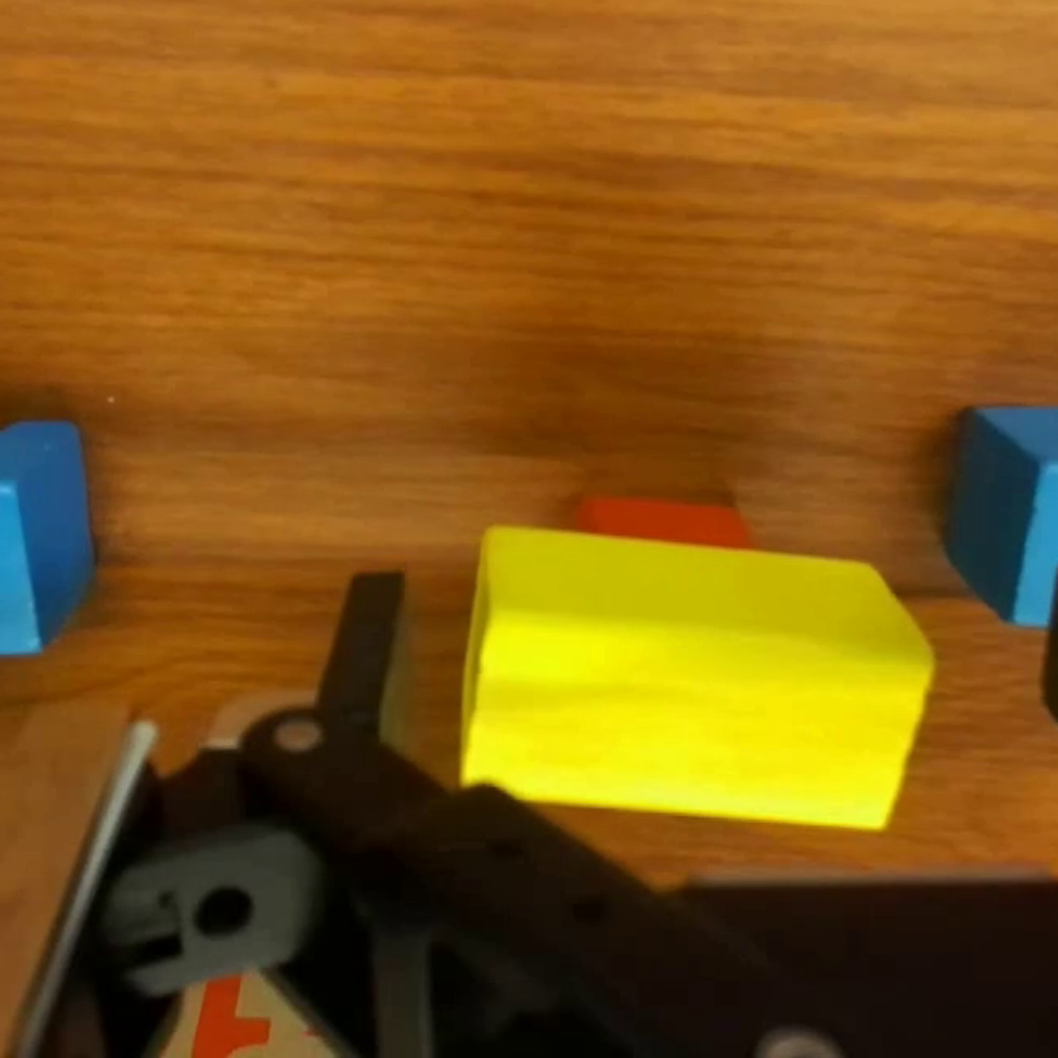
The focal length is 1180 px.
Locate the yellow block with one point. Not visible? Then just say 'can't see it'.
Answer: (695,687)
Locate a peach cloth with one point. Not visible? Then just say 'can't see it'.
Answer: can't see it
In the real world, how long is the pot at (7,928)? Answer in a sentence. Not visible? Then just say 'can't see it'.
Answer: can't see it
